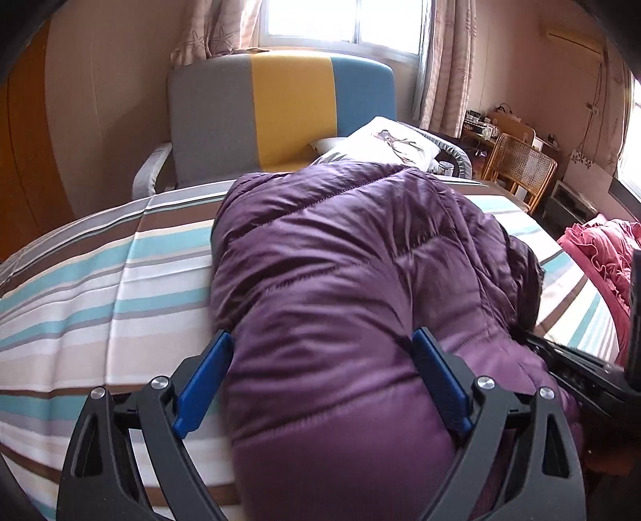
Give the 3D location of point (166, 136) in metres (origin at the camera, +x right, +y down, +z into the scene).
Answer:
(-0.822, -0.696, 0.980)

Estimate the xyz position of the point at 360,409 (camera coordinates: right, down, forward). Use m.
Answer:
(0.016, 0.056, 0.084)

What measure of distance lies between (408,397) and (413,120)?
1.71 m

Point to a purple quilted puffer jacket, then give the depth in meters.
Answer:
[341,261], 0.129 meters

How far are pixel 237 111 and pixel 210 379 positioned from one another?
105.7cm

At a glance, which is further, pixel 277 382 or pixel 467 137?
pixel 467 137

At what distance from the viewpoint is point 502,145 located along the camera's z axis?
1.02 m

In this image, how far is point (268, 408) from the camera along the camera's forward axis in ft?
0.29

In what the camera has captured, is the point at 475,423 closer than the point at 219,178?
Yes

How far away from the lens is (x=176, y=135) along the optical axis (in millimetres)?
782

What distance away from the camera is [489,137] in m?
1.27

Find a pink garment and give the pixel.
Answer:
[601, 249]

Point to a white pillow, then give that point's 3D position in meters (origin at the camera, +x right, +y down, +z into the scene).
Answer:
(393, 140), at (0.257, -0.449, 0.769)

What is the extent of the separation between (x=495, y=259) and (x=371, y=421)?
15.0 centimetres

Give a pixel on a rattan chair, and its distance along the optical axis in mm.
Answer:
(521,168), 1007 mm

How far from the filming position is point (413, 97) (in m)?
1.26

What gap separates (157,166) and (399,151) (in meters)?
0.79

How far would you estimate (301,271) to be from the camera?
0.411ft

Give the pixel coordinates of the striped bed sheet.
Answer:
(100, 289)

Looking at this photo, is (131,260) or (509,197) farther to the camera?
(509,197)

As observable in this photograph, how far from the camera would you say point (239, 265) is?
0.14 m

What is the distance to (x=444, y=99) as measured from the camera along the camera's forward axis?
45.60 inches
